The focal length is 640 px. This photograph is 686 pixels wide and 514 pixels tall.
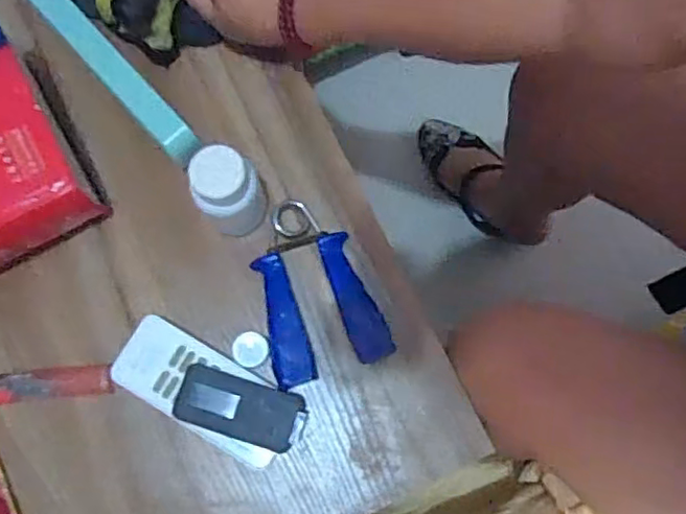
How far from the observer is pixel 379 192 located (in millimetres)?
967

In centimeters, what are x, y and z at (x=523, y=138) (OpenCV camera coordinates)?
(15.1, -10.0, 54.0)

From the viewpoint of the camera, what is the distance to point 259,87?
20.39 inches

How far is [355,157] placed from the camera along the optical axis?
1005mm

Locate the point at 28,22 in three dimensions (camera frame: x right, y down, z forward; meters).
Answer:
(-0.262, -0.196, 0.527)

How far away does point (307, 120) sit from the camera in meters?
0.522

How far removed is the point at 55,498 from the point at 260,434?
15.6 centimetres

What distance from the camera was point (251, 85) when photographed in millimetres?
518

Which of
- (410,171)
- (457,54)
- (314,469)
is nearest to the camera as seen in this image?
(457,54)

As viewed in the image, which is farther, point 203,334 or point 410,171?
point 410,171

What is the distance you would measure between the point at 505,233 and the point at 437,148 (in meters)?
0.170

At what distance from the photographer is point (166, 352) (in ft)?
1.486

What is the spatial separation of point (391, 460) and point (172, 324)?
186 millimetres

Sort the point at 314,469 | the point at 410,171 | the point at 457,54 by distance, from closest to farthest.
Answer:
the point at 457,54 → the point at 314,469 → the point at 410,171

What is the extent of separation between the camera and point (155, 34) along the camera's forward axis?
0.497 metres

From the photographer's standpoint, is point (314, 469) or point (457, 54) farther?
point (314, 469)

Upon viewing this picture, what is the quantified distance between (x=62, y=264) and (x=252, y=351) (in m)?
0.170

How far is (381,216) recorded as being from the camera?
0.959 metres

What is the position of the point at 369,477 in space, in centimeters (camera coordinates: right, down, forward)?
(1.9, 15.7, 45.1)

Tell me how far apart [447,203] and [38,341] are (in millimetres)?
650

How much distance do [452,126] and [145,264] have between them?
0.632 m

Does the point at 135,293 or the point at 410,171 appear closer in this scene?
the point at 135,293

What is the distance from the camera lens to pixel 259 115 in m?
0.515
